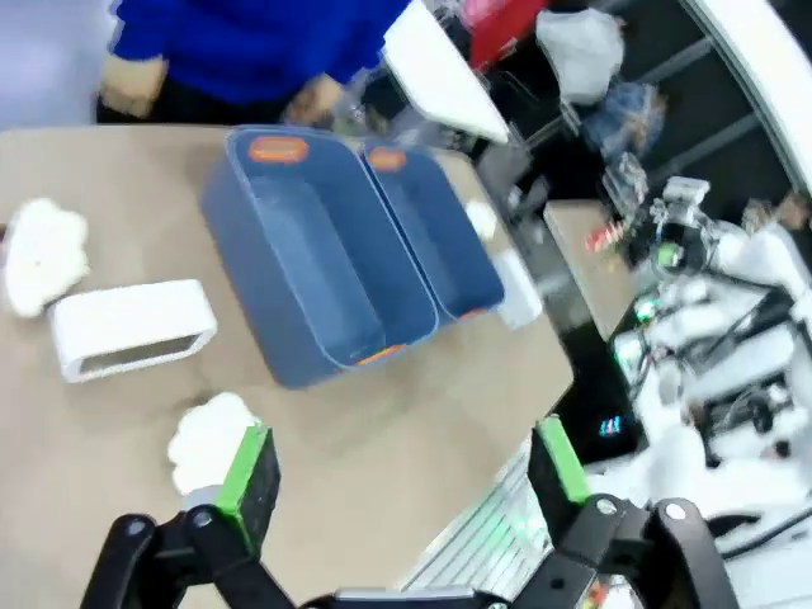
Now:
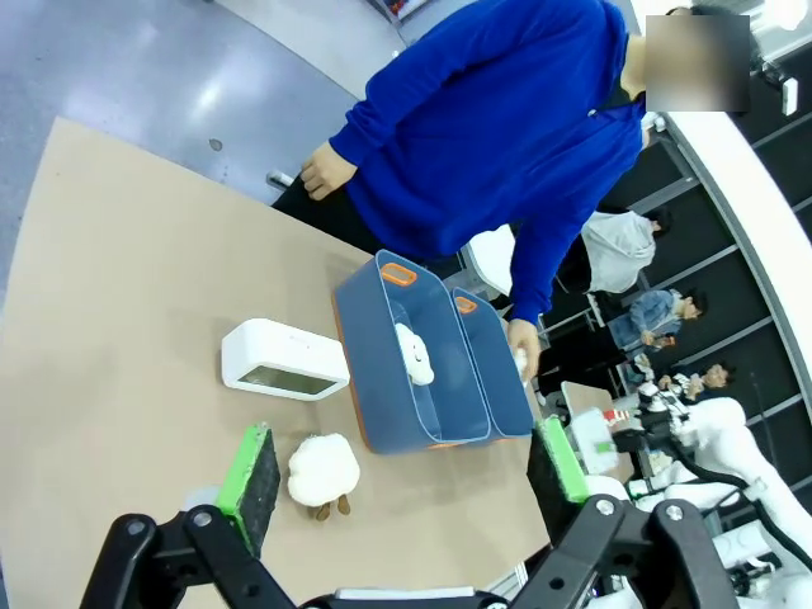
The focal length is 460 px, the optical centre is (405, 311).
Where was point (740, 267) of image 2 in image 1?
[715, 60]
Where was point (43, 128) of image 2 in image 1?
out of view
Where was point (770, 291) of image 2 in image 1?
[752, 85]
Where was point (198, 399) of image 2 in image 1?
[46, 415]
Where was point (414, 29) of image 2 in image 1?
out of view
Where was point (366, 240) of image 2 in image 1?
[255, 111]
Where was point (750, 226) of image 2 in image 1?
[721, 20]
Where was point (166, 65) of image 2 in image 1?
out of view
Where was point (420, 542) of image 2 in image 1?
[378, 473]
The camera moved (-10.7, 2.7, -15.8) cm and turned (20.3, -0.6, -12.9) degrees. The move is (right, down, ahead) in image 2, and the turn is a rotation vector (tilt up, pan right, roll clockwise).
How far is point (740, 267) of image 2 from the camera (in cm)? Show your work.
In image 1: (715, 60)
Lens distortion: too large to triangulate
Estimated depth ≈ 376.7 cm
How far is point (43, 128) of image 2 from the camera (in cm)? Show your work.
In image 1: out of view, so can't triangulate
Estimated depth ≈ 107.0 cm
